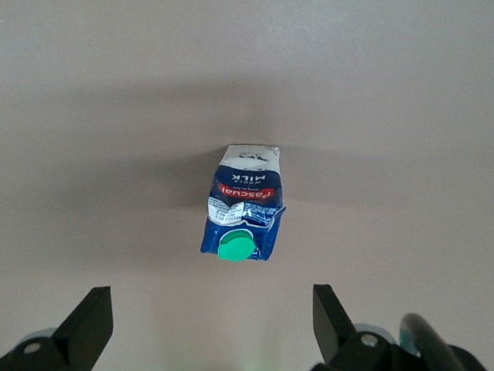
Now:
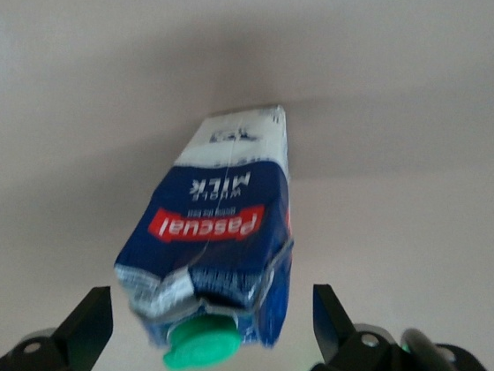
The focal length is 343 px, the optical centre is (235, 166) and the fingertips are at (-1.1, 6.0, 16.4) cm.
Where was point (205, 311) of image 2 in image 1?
[245, 225]
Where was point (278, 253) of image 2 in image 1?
[279, 209]
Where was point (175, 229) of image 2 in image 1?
[228, 191]
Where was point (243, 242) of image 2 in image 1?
[265, 200]
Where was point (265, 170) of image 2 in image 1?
[273, 175]
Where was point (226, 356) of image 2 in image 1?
[245, 255]
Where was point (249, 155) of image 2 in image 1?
[263, 167]
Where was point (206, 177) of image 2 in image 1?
[240, 173]
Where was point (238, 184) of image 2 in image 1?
[258, 179]
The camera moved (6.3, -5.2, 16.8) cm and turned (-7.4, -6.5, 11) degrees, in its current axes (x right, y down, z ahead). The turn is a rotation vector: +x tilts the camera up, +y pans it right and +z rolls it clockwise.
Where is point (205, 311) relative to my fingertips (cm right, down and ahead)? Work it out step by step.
Match in image 1: (245, 225)
Lens distortion: small
Without the rotation = (245, 225) rotated by (7.4, 6.5, -11) degrees = (291, 174)
Parallax in y = 174 - 311 = -137 px
Pixels from centre = 174 - 166 = 8 px
Depth = (focal length × move down - pixels from centre × move ahead) / parallax = (343 × (-5.2) - 8 × 16.8) / (-137) = (-1783.6 - 134.4) / (-137) = -1918 / (-137) = 14.0 cm
Right of the camera = (x - centre x) × depth / focal length = (205 - 235) × 14.0 / 343 = -1.2 cm
Down from the camera = (y - centre y) × depth / focal length = (311 - 166) × 14.0 / 343 = 5.9 cm
Offset = (right, down, depth) - fingertips = (-1.2, 5.9, 14.0) - (-1.1, 6.0, 16.4) = (-0.1, -0.1, -2.4) cm
Would closing now pinch that exact spot? yes
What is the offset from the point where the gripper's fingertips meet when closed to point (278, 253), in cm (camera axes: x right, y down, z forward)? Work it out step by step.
Match in image 1: (279, 209)
Lens distortion: small
Without the rotation = (279, 209) rotated by (7.4, 6.5, -11) degrees = (322, 152)
Parallax in y = 152 - 253 = -101 px
Pixels from centre = 152 - 166 = -14 px
Depth = (focal length × move down - pixels from centre × move ahead) / parallax = (343 × (-5.2) - (-14) × 16.8) / (-101) = (-1783.6 - (-235.2)) / (-101) = -1548.4 / (-101) = 15.3 cm
Right of the camera = (x - centre x) × depth / focal length = (278 - 235) × 15.3 / 343 = 1.9 cm
Down from the camera = (y - centre y) × depth / focal length = (253 - 166) × 15.3 / 343 = 3.9 cm
Offset = (right, down, depth) - fingertips = (1.9, 3.9, 15.3) - (-1.1, 6.0, 16.4) = (3.0, -2.1, -1.1) cm
Would closing now pinch that exact spot? no
